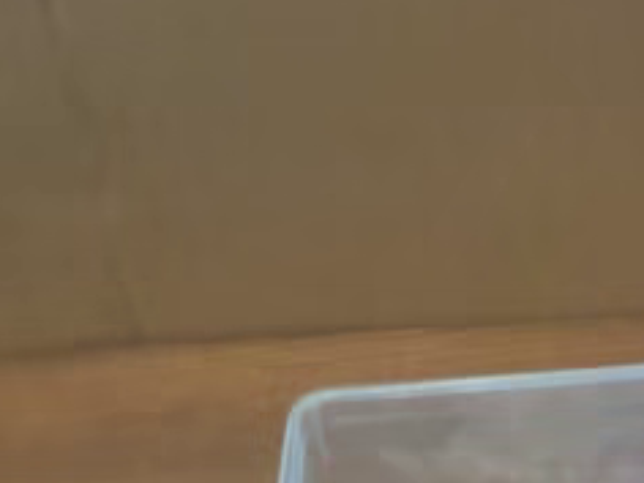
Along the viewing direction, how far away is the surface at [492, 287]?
24.6 in
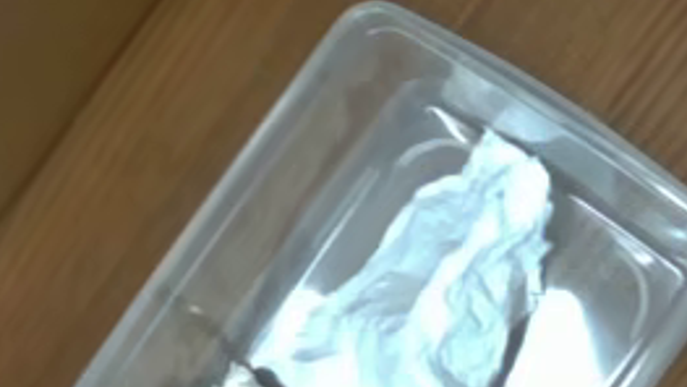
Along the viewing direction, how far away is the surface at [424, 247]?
16.1 in
